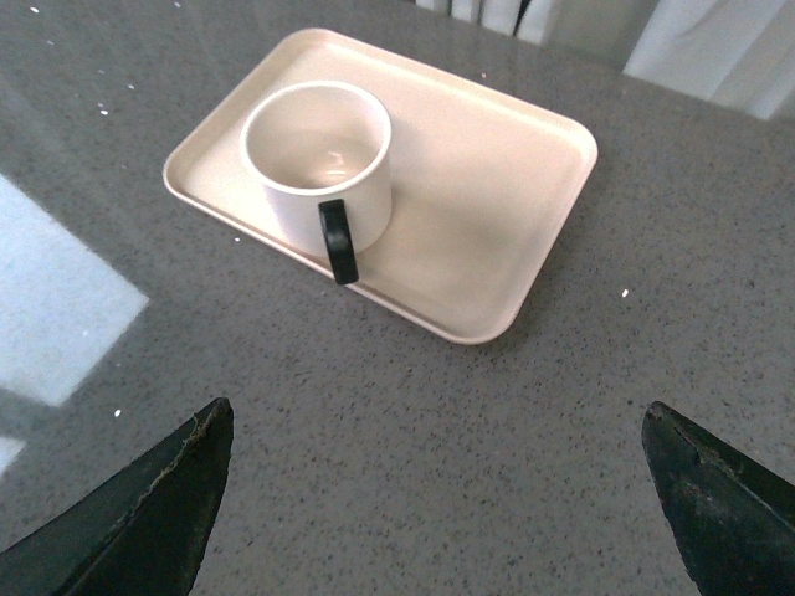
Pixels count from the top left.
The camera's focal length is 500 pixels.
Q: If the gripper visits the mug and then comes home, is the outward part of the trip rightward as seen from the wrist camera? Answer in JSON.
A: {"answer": "no"}
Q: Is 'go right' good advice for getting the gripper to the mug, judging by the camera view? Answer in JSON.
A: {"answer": "no"}
